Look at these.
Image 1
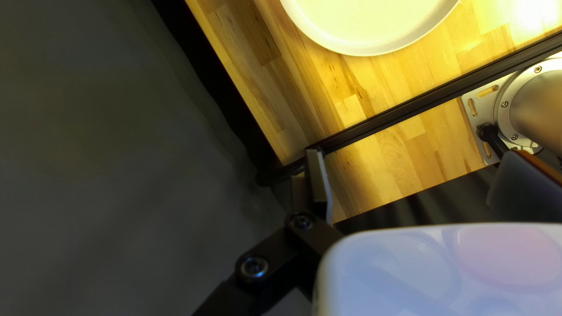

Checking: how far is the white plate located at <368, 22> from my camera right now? 41.5cm.
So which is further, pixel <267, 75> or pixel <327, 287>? Pixel <267, 75>.
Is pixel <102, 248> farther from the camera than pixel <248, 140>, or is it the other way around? Pixel <248, 140>.
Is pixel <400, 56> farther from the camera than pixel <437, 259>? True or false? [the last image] True.
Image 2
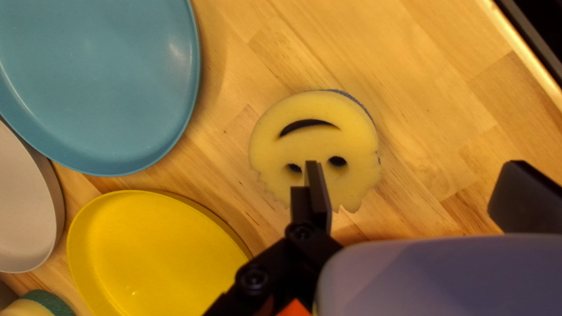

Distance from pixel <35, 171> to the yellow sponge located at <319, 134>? 35.2cm.
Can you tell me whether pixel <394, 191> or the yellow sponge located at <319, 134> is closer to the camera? The yellow sponge located at <319, 134>.
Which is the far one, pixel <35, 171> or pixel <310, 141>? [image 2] Pixel <35, 171>.
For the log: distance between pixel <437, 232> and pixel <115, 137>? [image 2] 32.5cm.
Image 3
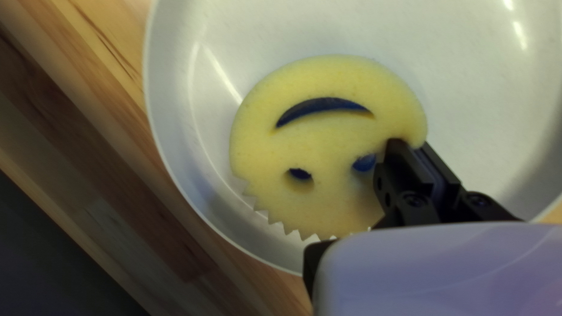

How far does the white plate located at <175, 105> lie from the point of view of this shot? 18.6cm.
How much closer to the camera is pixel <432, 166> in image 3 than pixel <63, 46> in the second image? 17.3cm.
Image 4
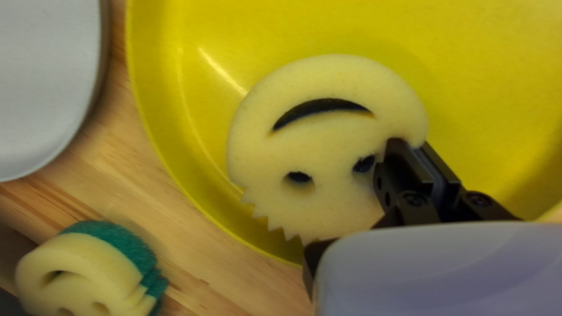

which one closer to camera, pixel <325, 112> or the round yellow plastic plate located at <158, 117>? Pixel <325, 112>.
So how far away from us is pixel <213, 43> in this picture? 18.1cm.
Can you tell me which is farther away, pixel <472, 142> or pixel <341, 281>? Pixel <472, 142>.
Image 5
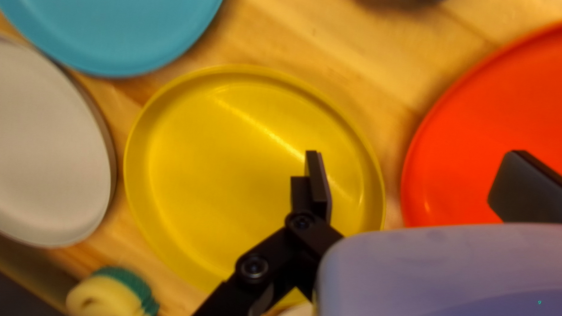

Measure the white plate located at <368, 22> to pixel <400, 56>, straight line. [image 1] 6.6cm.
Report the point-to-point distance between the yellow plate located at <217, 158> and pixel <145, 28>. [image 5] 13.1cm.
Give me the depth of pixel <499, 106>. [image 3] 18.2cm.
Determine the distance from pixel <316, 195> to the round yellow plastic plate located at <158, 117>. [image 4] 10.5cm.
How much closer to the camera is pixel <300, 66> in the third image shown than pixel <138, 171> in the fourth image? 8.6cm.
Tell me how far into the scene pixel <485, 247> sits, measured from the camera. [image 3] 7.2cm.
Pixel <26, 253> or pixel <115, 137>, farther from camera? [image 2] Pixel <26, 253>.
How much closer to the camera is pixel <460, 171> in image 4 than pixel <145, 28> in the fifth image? 9.3cm.
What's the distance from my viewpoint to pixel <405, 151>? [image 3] 13.5cm.
